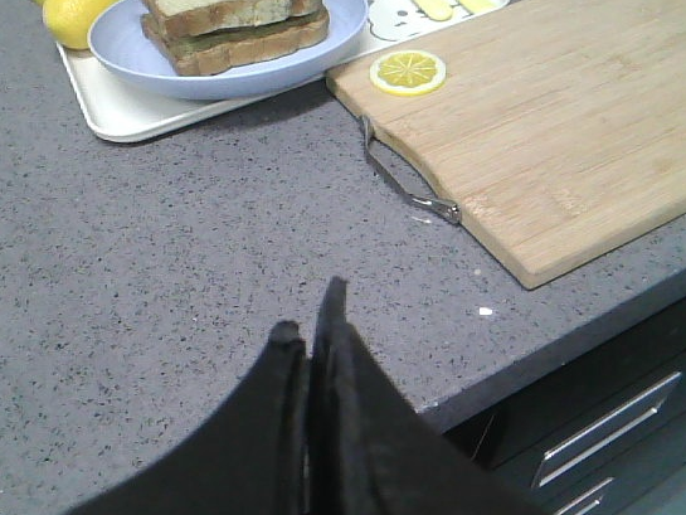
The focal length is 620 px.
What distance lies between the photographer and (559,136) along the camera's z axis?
40.3 cm

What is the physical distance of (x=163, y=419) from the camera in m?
0.305

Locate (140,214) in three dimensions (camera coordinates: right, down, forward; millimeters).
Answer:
(-133, -28, 401)

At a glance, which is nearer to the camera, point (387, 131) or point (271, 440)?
point (271, 440)

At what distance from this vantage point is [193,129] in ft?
1.506

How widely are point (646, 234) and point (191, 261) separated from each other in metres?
0.267

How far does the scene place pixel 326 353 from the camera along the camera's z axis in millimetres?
111

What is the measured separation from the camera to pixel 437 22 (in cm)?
53.7

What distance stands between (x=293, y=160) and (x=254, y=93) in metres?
0.057

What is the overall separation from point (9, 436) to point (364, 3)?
0.386 meters

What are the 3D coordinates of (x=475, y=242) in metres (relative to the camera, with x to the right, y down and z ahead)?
(0.078, -0.009, 0.368)

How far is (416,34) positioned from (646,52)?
178 mm

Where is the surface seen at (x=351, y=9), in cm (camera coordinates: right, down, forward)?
(0.7, -20.3, 49.8)

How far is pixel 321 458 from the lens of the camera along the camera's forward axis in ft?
0.313

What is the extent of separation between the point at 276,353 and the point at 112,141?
0.386 metres

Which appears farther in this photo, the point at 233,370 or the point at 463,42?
the point at 463,42

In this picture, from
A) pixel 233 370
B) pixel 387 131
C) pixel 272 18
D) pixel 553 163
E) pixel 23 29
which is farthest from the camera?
pixel 23 29

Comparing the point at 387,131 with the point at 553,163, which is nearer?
the point at 553,163

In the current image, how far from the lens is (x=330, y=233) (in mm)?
380

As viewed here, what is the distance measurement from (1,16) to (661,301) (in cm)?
63.0

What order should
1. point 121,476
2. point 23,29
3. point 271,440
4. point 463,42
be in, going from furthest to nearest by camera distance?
point 23,29
point 463,42
point 121,476
point 271,440

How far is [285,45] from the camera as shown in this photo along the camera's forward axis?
0.477m

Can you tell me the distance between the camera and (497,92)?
1.444 feet
